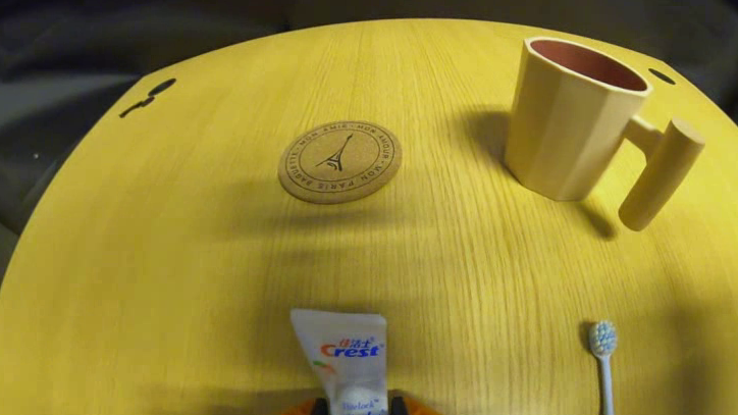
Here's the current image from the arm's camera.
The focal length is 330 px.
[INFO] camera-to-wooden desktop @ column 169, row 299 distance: 19 cm
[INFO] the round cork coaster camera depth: 25 cm
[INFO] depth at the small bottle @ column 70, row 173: not visible
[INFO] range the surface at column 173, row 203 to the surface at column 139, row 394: 18 cm
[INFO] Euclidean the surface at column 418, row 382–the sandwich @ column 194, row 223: not found
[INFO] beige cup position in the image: column 573, row 122
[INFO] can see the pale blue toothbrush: yes
